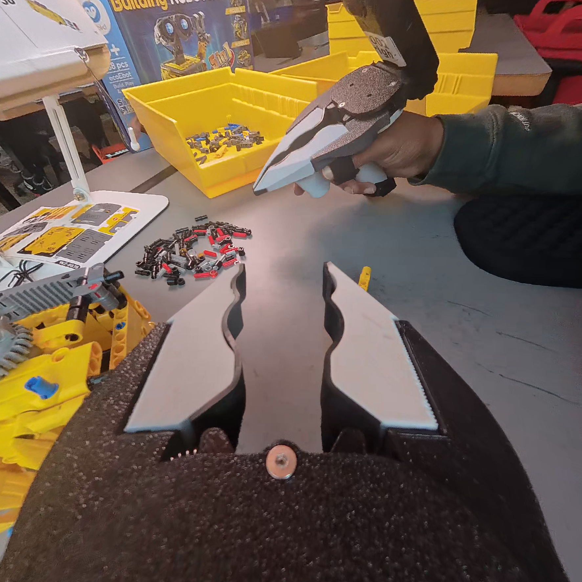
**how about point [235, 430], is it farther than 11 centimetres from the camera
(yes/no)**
Yes

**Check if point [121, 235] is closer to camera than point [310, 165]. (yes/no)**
No

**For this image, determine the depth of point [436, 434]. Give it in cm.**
6.1

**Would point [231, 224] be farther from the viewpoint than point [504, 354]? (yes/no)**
Yes

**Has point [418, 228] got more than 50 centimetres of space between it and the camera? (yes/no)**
No

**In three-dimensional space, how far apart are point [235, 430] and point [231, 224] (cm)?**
23.8

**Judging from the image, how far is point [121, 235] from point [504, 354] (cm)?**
41.1

